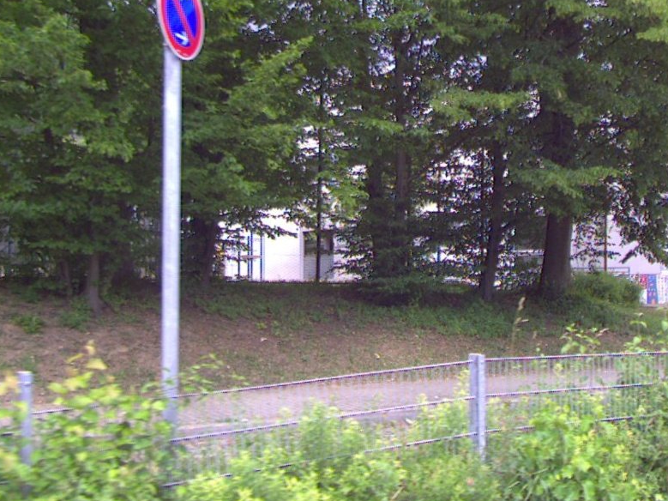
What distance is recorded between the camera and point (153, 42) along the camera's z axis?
4232mm

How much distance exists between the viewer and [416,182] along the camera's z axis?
17051mm

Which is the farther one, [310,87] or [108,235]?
[310,87]

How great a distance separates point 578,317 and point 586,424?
11.3m

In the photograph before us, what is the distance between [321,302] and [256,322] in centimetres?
183

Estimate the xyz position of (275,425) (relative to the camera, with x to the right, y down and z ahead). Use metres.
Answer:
(-0.57, 1.67, 8.27)

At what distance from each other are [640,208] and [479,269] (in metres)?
3.26

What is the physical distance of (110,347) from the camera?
1063 cm

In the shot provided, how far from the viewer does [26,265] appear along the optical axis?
11.6m

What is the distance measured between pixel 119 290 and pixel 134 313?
0.72 meters

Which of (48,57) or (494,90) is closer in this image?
(48,57)

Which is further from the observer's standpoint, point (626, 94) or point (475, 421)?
point (626, 94)

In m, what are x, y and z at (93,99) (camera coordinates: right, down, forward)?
(-2.82, -1.70, 9.96)

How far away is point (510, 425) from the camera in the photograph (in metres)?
5.15

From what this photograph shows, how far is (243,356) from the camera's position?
1136cm

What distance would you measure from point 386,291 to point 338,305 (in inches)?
46.6

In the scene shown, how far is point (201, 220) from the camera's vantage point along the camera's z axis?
1422 cm

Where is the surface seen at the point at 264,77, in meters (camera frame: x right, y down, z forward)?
(-0.75, -1.80, 9.24)

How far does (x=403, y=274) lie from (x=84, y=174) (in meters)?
6.35

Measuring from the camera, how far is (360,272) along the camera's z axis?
50.4 feet

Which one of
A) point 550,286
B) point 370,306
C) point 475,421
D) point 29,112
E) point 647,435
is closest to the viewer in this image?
point 475,421

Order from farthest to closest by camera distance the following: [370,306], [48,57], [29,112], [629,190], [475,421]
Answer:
[629,190], [370,306], [29,112], [48,57], [475,421]

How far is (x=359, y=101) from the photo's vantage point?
14.3 meters
